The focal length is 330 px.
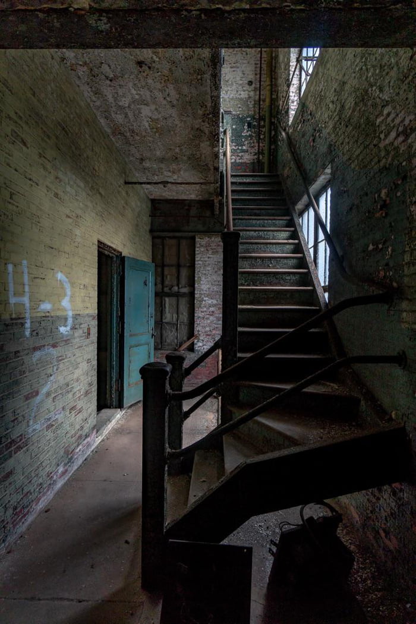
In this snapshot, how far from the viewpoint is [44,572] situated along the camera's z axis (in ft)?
6.88

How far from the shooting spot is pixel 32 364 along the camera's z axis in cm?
257

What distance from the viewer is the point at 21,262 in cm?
245

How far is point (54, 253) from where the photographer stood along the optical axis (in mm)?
2947

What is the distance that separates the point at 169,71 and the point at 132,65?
32 centimetres

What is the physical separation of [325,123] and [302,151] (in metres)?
1.07

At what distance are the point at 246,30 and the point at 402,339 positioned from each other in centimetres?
171

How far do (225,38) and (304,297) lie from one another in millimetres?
2899

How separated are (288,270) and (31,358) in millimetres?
2847

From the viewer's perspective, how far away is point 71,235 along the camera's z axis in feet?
10.7

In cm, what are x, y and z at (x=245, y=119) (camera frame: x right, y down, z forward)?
(95, -493, 839)

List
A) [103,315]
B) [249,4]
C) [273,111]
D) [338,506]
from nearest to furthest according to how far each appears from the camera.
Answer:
[249,4] → [338,506] → [103,315] → [273,111]

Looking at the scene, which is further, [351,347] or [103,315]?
[103,315]

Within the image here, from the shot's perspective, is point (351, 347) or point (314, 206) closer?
point (351, 347)

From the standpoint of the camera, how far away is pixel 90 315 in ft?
12.5

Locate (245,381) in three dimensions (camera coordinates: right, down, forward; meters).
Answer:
(0.34, 0.63, 2.94)

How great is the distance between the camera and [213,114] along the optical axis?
11.9 feet

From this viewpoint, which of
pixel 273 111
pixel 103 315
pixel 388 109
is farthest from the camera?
pixel 273 111

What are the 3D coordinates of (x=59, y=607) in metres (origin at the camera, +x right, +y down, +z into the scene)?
(-0.84, 1.66, 1.85)

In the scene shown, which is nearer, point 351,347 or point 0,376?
point 0,376

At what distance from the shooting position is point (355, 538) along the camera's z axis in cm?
224

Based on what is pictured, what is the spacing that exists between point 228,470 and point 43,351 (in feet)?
5.77

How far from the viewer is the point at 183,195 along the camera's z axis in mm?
6512
